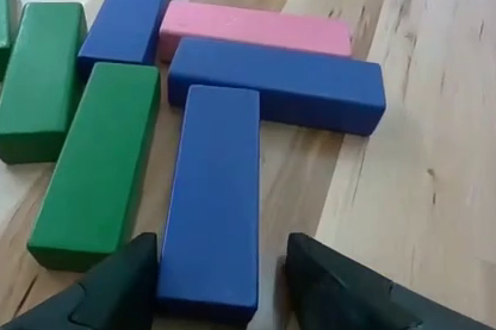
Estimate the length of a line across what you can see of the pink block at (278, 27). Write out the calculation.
True size ≈ 7.5 cm
Edge pixels: (160, 31), (347, 25)
Apparent size = √((347 - 160)² + (31 - 25)²) = 187 px
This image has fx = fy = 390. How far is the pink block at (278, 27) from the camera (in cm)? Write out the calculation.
Distance from the camera = focal length · true size / apparent size = 390 · 7.5 / 187 = 15.6 cm
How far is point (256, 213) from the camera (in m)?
0.103
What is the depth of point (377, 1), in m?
0.189
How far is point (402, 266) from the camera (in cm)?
11.1
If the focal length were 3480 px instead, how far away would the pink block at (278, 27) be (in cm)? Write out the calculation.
Distance from the camera = focal length · true size / apparent size = 3480 · 7.5 / 187 = 139.6 cm
